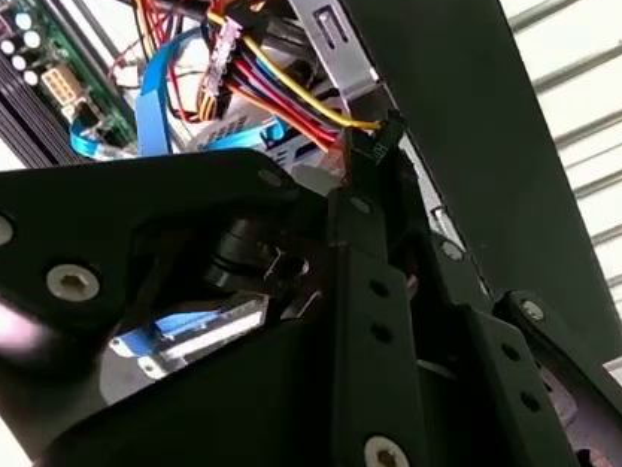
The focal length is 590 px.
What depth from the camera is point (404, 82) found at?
0.529ft

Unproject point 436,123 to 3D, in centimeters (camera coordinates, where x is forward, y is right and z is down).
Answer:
(16.7, 3.6, -3.2)

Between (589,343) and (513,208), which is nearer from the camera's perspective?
(513,208)

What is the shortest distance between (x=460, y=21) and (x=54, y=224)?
0.116 metres

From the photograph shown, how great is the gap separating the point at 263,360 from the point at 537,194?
0.411 feet

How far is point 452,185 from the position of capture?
0.177m

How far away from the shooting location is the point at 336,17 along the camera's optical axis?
0.510 ft

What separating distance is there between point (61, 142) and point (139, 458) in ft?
1.024

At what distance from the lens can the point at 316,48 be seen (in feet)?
0.528

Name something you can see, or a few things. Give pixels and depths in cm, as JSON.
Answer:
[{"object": "disk", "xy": [190, 333], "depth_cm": 23.9}]

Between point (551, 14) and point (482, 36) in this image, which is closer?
point (482, 36)

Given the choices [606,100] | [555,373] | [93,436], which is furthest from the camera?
[606,100]

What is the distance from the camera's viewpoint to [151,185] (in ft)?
0.314

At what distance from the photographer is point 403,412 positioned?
0.073 meters

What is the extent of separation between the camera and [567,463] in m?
0.077

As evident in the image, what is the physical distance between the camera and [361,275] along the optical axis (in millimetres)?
94

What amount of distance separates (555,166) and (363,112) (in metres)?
0.059

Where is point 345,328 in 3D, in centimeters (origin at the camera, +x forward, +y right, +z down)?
(8.2, 0.5, 1.3)
